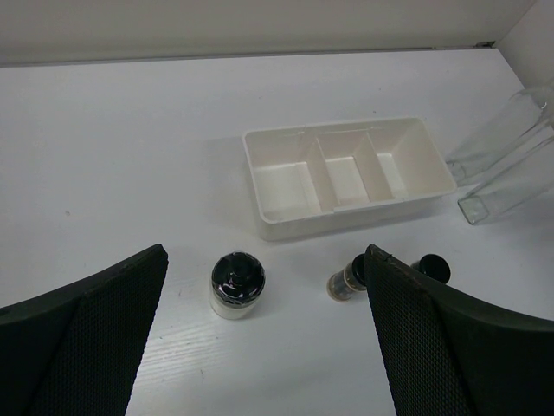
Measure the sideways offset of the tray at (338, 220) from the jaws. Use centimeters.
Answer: right: 9.3 cm
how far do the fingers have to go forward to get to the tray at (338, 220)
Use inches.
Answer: 8.6 in
